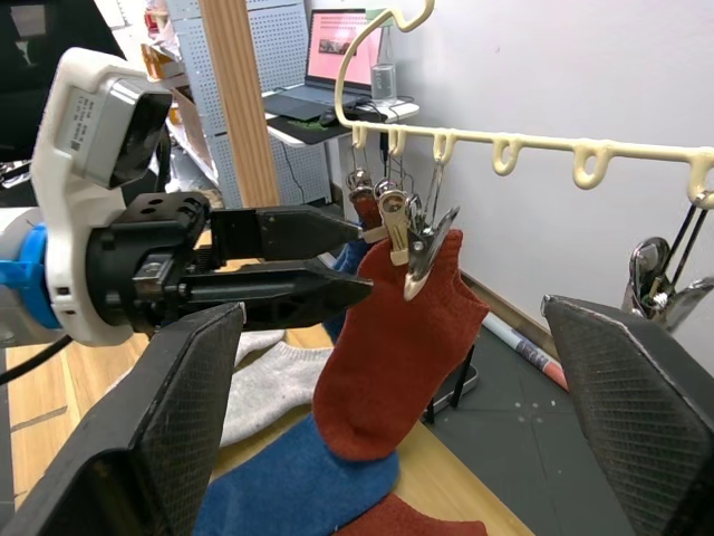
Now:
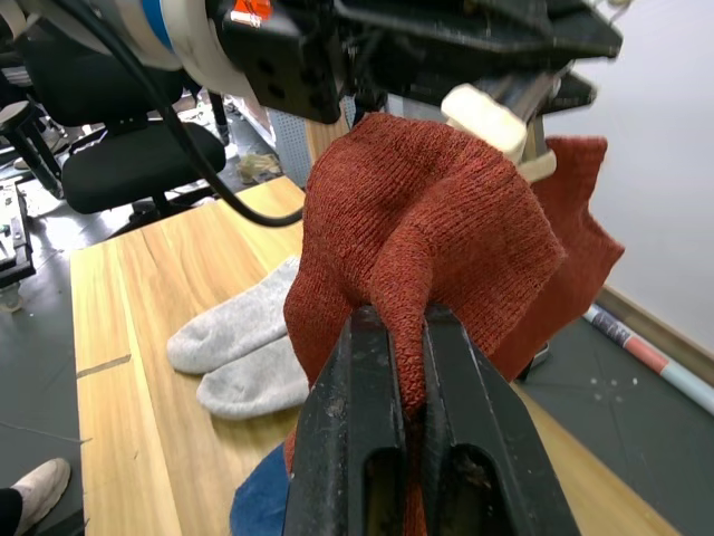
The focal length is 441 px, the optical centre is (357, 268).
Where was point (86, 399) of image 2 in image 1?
[20, 447]
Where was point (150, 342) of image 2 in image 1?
[86, 392]
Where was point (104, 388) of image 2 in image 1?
[38, 436]
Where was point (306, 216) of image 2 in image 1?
moved
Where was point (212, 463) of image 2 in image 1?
hidden
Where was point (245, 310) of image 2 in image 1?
hidden
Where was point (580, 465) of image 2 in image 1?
[464, 483]
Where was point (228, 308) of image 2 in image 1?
hidden
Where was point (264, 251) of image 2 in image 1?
hidden
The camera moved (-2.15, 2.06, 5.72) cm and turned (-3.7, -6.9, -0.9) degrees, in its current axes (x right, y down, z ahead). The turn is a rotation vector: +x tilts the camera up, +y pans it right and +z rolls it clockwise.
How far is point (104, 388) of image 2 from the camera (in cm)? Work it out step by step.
In image 1: (38, 436)
Lens distortion: small
Corrected for the turn = (38, 436) rotated by (3.7, 6.9, 0.9) degrees = (116, 389)
Shift in x = 116 - 104 = 12 px
Pixels from centre = 116 - 357 = -241 px
Depth = (focal length * move right - pixels from centre * move ahead) / shift = (441 * (-2.15) - (-241) * 5.72) / 12 = (-948.15 - (-1378.52)) / 12 = 430.37 / 12 = 35.9 cm
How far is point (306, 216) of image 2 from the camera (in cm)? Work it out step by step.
In image 1: it moved, so can't triangulate
Depth: about 11.6 cm
